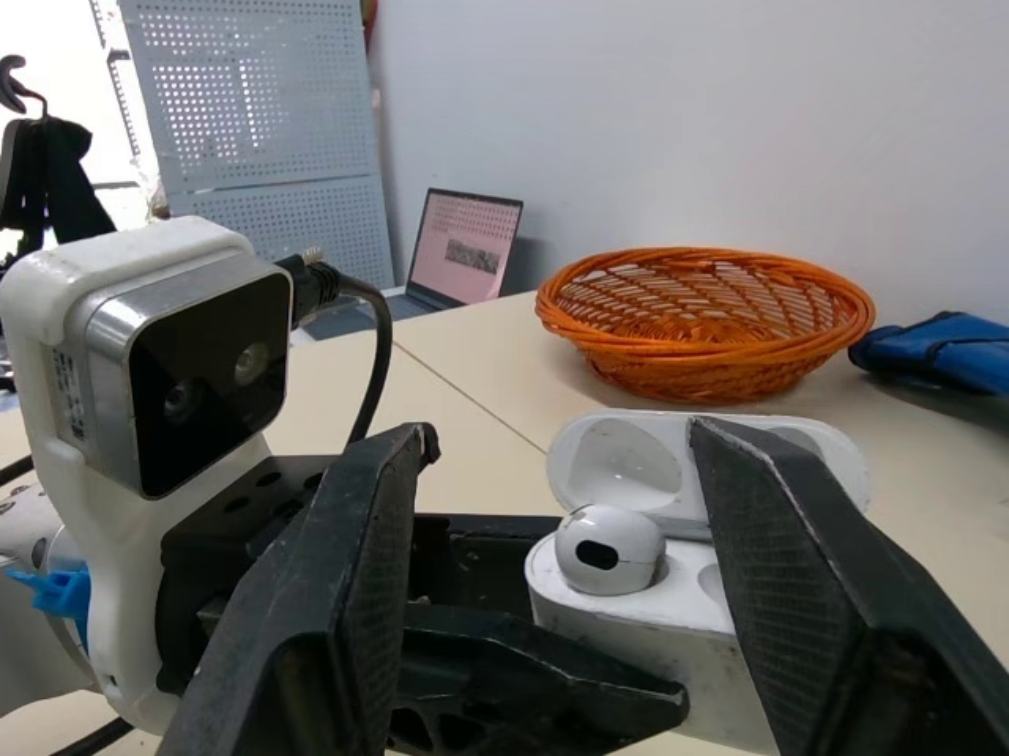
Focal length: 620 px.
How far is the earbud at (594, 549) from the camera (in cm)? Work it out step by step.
True size ≈ 1.8 cm
Edges: (555, 549), (664, 549)
Apparent size = 664 - 555 = 109 px
Depth = focal length · true size / apparent size = 620 · 1.8 / 109 = 10.2 cm
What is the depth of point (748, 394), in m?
0.51
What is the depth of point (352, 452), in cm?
8.4
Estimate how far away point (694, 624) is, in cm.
9.1
